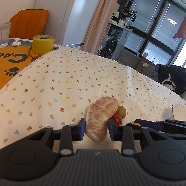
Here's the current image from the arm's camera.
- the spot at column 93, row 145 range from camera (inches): 5.7
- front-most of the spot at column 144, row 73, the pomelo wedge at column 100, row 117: pomelo wedge at column 100, row 117
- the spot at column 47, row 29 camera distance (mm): 746
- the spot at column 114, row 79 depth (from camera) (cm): 31.4
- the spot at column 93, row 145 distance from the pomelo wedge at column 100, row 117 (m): 0.044
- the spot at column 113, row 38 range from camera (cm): 157.5
